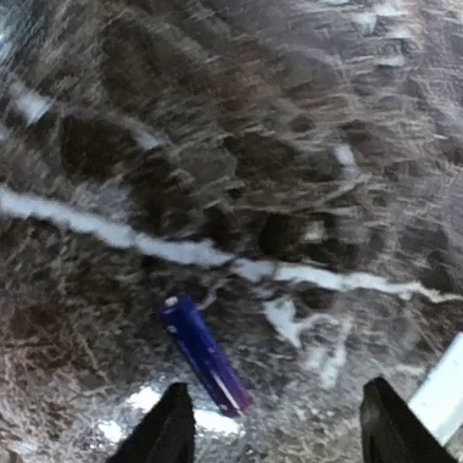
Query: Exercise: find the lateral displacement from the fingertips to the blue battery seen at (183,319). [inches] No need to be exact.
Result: 1 inch left.
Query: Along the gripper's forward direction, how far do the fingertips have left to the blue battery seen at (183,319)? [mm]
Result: Approx. 21 millimetres.
